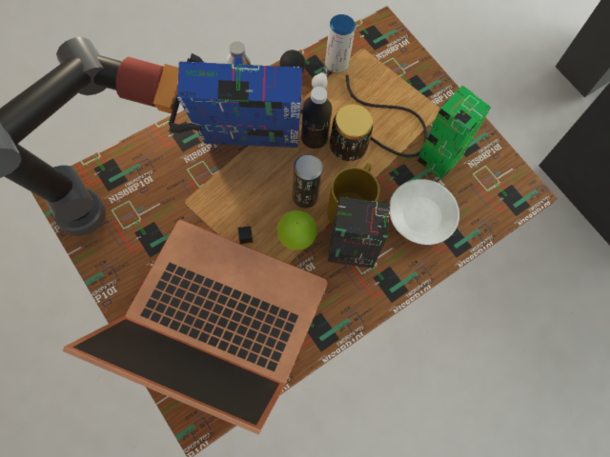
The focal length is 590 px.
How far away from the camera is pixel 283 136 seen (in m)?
1.144

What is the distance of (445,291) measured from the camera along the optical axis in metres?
1.903

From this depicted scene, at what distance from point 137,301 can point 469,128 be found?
2.224 ft

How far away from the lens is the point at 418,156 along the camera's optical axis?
1.228 metres

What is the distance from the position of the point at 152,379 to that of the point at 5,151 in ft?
1.258

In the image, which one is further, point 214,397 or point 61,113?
point 61,113

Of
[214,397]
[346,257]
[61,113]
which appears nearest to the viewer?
[214,397]

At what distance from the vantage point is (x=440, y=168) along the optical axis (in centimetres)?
120.2

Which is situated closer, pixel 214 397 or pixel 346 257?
pixel 214 397

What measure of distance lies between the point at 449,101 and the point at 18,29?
180.0 centimetres

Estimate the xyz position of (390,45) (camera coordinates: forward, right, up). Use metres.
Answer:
(1.357, 0.197, 0.424)

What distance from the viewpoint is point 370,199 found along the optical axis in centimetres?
117.3

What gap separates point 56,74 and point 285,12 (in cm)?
147.1

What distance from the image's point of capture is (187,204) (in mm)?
1184

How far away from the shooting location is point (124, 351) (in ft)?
3.106

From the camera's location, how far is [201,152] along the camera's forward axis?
1.230 metres

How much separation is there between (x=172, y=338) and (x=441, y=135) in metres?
0.623

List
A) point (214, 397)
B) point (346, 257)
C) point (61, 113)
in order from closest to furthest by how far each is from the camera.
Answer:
point (214, 397) < point (346, 257) < point (61, 113)

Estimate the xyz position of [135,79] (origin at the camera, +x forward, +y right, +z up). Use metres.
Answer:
(1.045, -0.292, 0.259)

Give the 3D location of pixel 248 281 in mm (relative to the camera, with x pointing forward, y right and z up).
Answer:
(1118, -106, -99)

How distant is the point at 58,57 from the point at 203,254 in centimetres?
43.1

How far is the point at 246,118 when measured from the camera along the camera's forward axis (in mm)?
1028
